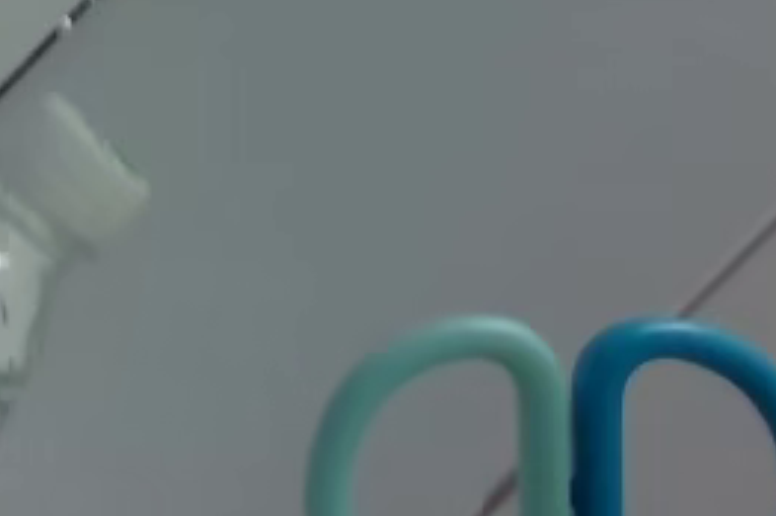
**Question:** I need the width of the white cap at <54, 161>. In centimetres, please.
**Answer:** It's about 2.0cm across.

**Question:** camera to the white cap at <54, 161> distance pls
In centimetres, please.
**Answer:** Approximately 36.7cm.

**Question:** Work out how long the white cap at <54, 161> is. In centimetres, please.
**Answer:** About 3.4cm, I think.

